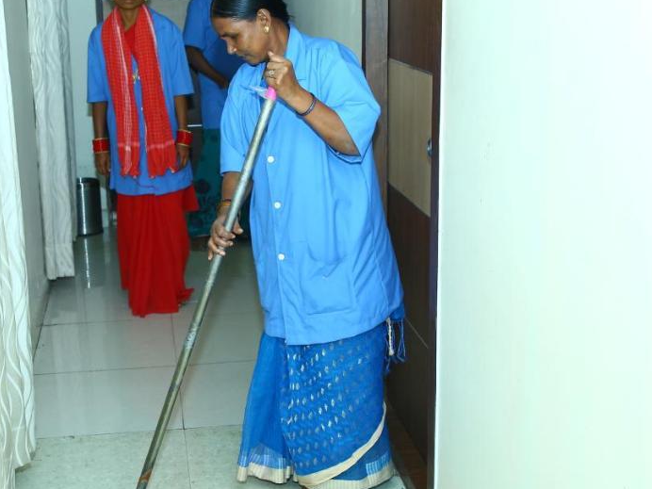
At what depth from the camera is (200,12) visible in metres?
5.35

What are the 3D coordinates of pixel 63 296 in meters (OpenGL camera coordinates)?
(-1.24, -0.25, -5.03)

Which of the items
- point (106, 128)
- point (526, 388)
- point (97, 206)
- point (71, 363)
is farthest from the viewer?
point (97, 206)

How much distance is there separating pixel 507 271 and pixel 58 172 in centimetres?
347

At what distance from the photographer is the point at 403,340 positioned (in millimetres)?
3077

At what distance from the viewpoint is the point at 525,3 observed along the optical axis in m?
1.93

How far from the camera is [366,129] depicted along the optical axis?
2.70 m

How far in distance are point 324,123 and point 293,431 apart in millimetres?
877

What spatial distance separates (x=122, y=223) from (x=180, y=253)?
0.30m

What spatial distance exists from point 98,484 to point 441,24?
163 cm

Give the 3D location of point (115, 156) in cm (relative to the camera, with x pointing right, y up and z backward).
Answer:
(-94, 39, -473)

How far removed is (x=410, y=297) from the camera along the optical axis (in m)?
3.21

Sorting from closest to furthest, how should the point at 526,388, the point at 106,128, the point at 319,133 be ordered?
the point at 526,388 → the point at 319,133 → the point at 106,128

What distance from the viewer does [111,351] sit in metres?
4.24

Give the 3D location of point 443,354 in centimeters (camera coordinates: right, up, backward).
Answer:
(28, -26, -263)

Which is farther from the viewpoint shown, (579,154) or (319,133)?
(319,133)

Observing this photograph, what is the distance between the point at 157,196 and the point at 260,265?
188cm

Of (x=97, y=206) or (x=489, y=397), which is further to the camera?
(x=97, y=206)

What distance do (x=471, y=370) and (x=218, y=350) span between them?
197cm

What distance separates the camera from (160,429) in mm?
2844

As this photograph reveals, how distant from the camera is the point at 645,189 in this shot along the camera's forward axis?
4.89 ft

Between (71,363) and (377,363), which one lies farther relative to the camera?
(71,363)

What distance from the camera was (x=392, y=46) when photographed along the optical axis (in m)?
3.16
